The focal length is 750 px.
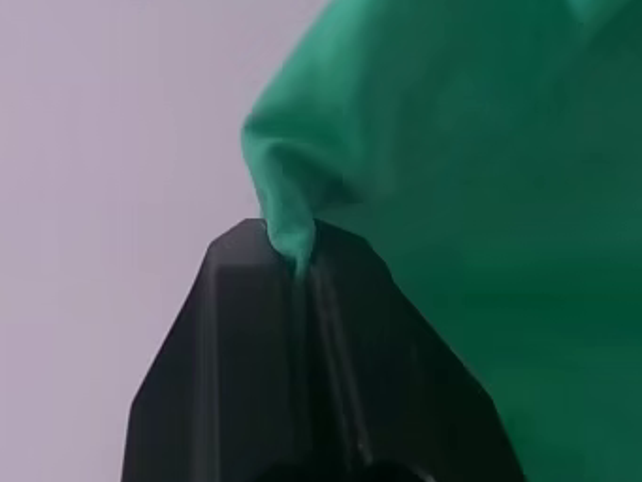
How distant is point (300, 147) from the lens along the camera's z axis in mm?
81

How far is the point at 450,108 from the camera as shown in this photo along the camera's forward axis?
0.282ft

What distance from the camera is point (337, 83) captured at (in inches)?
3.09

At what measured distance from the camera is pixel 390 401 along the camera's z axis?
0.217 feet

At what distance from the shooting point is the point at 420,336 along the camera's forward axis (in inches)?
2.89

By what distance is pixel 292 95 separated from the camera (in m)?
0.08
